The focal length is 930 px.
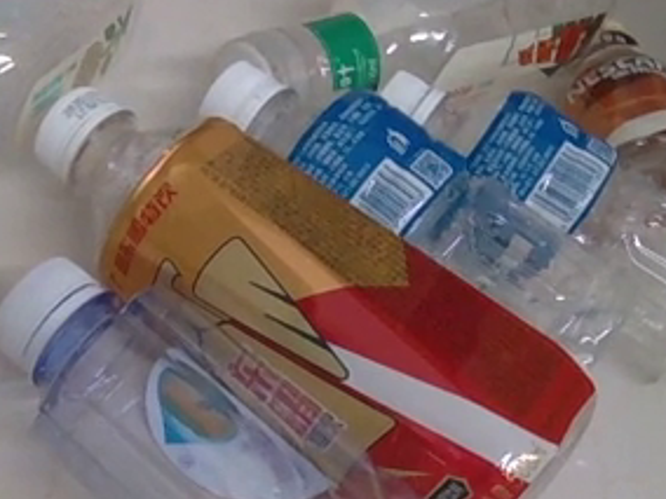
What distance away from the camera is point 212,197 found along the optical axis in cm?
25.4

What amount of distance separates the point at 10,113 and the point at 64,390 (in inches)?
3.93

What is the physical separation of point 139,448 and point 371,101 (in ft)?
0.478

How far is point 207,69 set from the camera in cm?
40.9

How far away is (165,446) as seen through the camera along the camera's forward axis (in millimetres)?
229

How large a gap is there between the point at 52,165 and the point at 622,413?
0.751ft

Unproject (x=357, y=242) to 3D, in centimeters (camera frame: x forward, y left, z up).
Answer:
(26.1, -0.6, 0.2)

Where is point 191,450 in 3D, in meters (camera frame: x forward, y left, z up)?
(0.230, 0.036, -0.051)

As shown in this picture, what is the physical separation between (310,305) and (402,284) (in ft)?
0.093

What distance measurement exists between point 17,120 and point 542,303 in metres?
0.172

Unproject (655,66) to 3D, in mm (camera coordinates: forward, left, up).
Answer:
(446, -140, 79)

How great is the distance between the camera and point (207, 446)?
23.3cm

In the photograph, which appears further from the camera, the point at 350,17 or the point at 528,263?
the point at 350,17

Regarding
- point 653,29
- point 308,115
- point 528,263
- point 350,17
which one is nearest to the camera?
point 528,263

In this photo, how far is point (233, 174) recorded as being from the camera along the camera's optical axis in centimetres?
26.1

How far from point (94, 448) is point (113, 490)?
1.3 cm

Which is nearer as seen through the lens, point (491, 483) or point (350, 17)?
point (491, 483)

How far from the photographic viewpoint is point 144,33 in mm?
409

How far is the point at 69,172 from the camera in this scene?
282 mm

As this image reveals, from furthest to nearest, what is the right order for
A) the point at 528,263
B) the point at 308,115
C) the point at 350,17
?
the point at 350,17
the point at 308,115
the point at 528,263

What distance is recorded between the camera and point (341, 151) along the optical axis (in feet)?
0.988

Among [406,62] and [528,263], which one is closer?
[528,263]

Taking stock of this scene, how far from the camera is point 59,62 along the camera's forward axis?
298 mm
